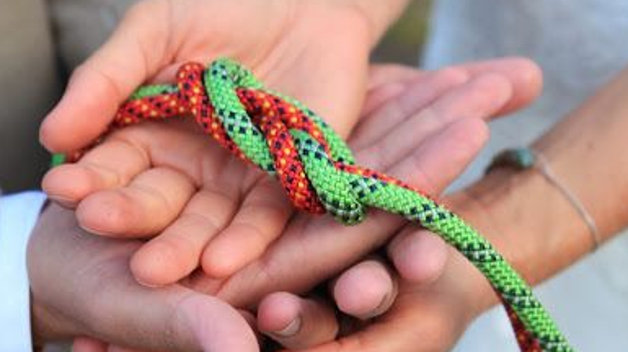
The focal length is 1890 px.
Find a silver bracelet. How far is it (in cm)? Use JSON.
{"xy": [547, 173], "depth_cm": 71.3}
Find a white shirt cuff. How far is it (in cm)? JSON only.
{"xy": [17, 312], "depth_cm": 66.8}
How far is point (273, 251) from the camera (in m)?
0.66
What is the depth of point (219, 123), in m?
0.66
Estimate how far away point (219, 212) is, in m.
0.68
